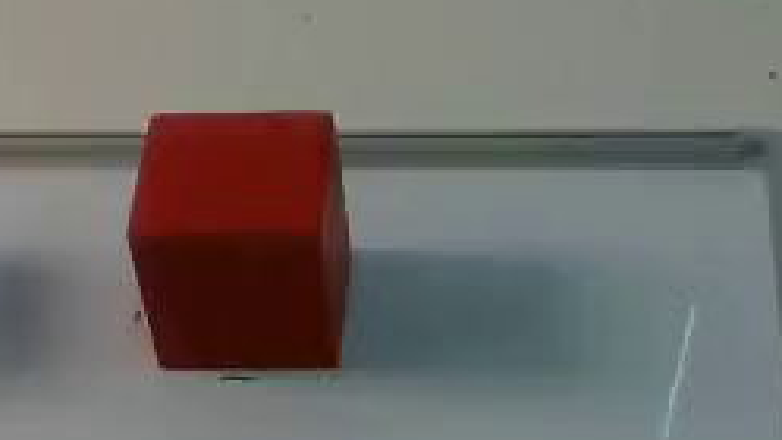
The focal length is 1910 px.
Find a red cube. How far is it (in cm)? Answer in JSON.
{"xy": [237, 240], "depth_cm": 48.4}
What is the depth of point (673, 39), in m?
0.625
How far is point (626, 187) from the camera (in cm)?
57.1
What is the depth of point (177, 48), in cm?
62.8
